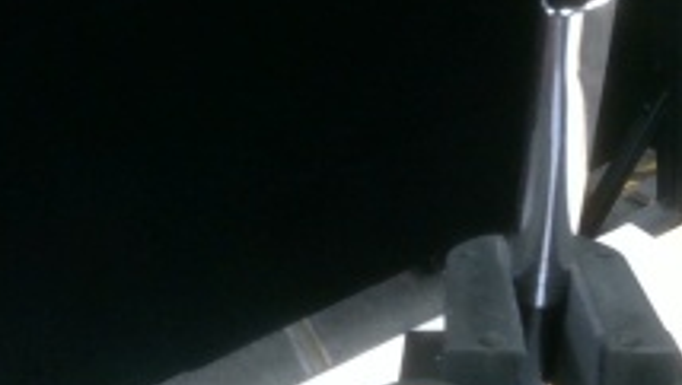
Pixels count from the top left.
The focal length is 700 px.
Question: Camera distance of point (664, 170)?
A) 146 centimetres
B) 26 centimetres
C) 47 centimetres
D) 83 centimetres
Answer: A

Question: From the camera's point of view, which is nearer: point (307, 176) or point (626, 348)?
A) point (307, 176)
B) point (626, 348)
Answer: B

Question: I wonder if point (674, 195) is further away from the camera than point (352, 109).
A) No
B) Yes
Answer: B

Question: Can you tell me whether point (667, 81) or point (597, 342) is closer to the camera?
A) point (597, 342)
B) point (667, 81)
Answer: A

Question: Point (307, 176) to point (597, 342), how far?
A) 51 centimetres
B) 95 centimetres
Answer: B

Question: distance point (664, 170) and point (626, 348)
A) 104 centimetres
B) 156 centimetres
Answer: B

